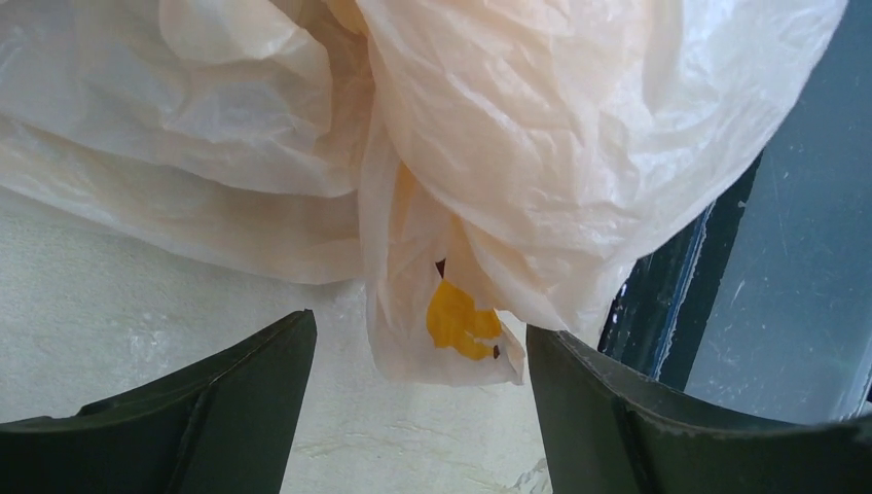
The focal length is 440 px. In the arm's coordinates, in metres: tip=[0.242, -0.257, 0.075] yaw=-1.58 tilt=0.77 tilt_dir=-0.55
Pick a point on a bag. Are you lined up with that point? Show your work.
Bag: pixel (419, 92)
Going straight down, the gripper lands at: (419, 323)
Gap right in the image: about -0.024 m
Gap up in the image: about 0.066 m
Image right, in the arm's axes = (cos(yaw), sin(yaw)) = (cos(-1.58), sin(-1.58)) = (-0.009, -1.000)
Image up, in the arm's axes = (-sin(yaw), cos(yaw)) = (1.000, -0.009)
Move = gap right * image right + gap up * image up = -0.024 * (-0.009, -1.000) + 0.066 * (1.000, -0.009) = (0.066, 0.023) m
Goal = tip + move = (0.242, -0.257) + (0.066, 0.023) = (0.308, -0.234) m
Distance to move = sqrt(0.066^2 + 0.023^2) = 0.070 m
Lined up (within 0.02 m)? 0.070 >= 0.02, so no
